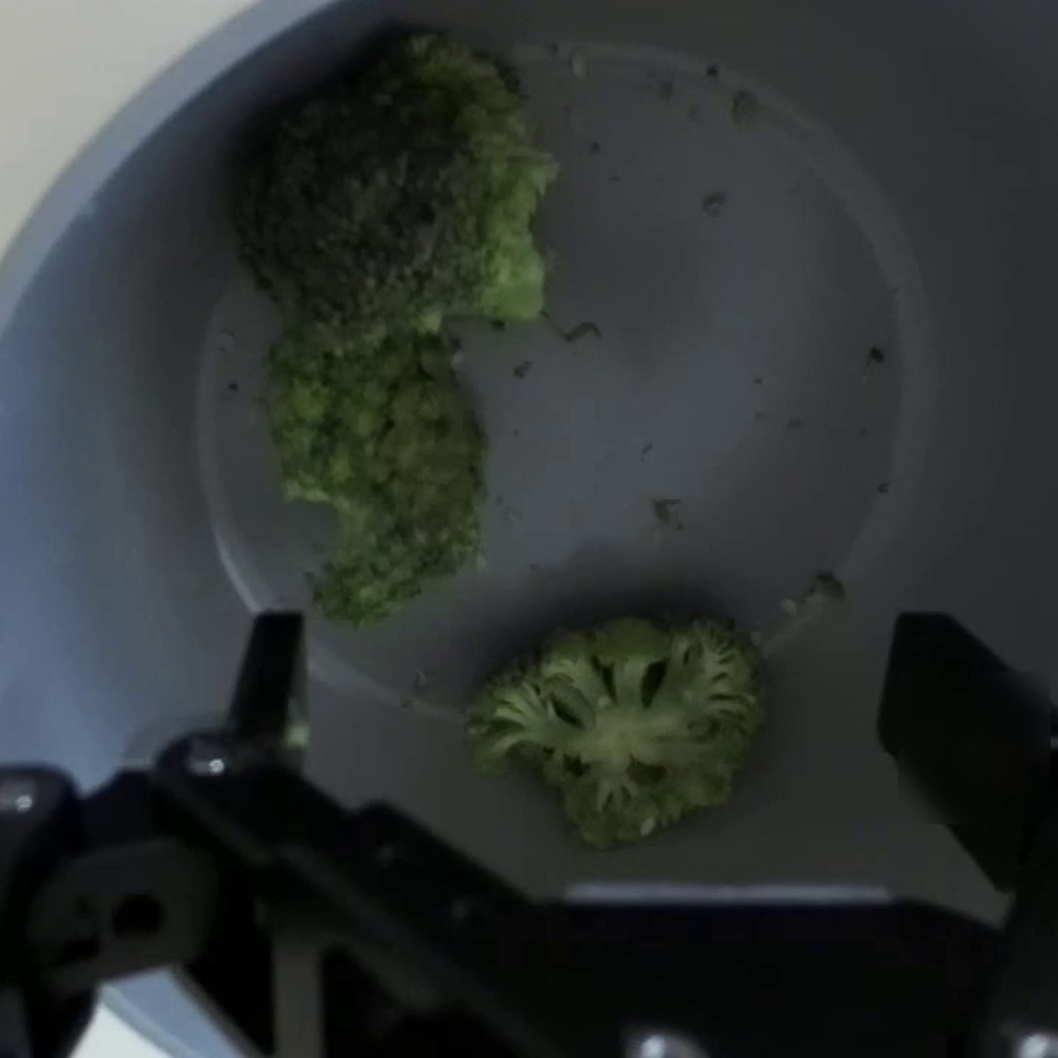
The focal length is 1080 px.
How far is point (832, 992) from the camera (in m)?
0.085
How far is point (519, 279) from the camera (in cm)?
20.1
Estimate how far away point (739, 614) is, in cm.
26.4
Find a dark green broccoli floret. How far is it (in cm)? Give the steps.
Location: (620, 714)
Edges: (484, 767), (762, 694)
Apparent size = √((762 - 484)² + (767 - 694)²) = 287 px
Actual size ≈ 6.6 cm
Depth = focal length × actual size / apparent size = 1080 × 6.6 / 287 = 24.8 cm
